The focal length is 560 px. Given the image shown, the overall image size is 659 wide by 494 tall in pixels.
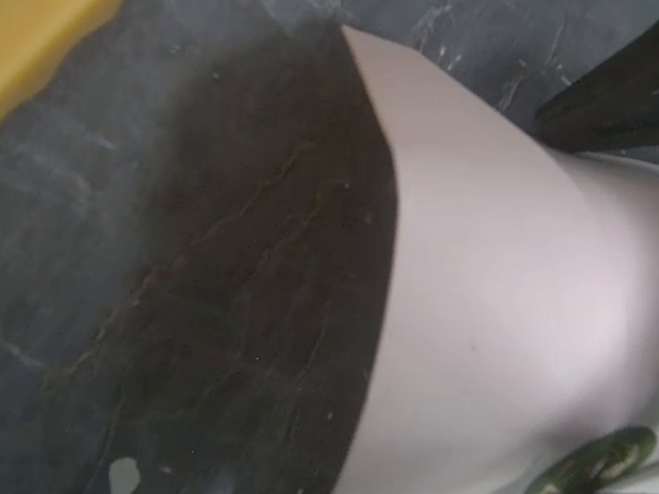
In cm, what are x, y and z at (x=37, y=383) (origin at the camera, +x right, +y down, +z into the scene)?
(-5.1, 2.3, 11.5)

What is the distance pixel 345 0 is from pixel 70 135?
0.061m

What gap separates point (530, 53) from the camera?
0.454 feet

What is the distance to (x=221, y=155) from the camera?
0.119m

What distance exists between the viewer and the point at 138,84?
4.49 inches

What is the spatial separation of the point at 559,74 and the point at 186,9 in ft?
0.309

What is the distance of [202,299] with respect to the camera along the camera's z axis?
0.121 m

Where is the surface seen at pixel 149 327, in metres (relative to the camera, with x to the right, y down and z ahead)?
(-0.034, 0.014, 0.119)

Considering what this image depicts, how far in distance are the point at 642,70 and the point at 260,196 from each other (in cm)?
8.8

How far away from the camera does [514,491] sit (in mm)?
128

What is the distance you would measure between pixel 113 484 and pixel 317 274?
0.175 feet

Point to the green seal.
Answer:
(592, 470)

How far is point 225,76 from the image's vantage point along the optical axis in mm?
118

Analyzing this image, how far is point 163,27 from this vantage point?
0.114 meters

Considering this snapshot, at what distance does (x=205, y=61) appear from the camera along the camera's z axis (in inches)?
4.60
